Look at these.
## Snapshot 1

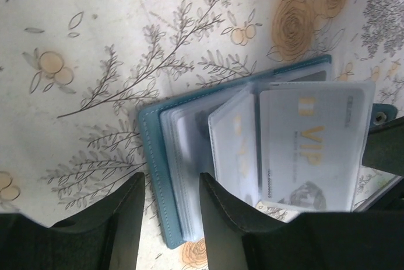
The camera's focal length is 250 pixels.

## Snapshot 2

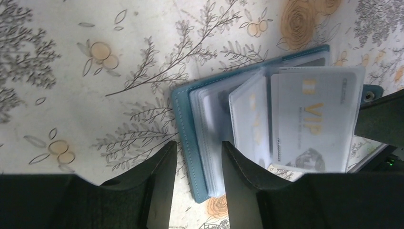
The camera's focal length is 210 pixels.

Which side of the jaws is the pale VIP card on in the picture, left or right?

Right.

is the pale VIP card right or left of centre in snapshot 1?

Right.

